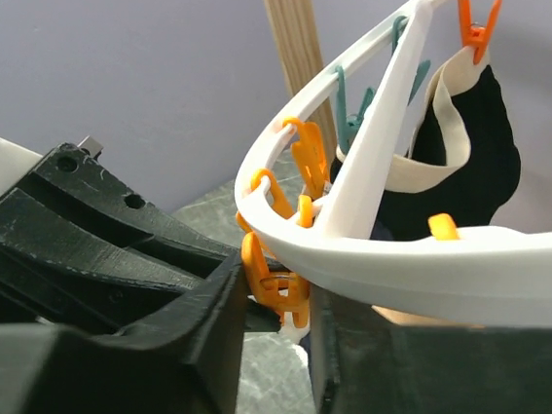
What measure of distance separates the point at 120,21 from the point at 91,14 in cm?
4.4

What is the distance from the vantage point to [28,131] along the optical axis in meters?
0.672

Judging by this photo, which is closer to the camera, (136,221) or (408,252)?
(408,252)

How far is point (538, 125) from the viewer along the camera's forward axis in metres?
0.393

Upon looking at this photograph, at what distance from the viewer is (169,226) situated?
17.0 centimetres

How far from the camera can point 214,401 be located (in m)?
0.082

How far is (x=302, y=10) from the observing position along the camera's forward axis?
15.94 inches

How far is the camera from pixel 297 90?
45.4 cm

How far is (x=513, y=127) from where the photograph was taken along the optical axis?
0.416 metres

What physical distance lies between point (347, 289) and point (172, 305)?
0.146 feet

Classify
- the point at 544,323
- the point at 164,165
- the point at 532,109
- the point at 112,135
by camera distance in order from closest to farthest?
the point at 544,323, the point at 532,109, the point at 112,135, the point at 164,165

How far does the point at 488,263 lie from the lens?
7.6 centimetres

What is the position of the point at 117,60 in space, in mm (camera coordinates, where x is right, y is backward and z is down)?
(-275, -674, -254)

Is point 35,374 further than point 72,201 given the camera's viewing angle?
No

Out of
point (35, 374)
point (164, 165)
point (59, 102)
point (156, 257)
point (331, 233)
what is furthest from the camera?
point (164, 165)

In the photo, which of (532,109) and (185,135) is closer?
(532,109)

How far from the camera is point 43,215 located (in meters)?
0.161

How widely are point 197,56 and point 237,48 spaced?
0.081 metres

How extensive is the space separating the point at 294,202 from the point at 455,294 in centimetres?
68.9

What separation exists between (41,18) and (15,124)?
0.180 m

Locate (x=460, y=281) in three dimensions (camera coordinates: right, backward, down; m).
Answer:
(0.040, -0.081, 0.016)

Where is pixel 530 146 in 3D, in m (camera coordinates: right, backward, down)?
(0.286, -0.416, -0.068)

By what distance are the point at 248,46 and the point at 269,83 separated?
0.089m
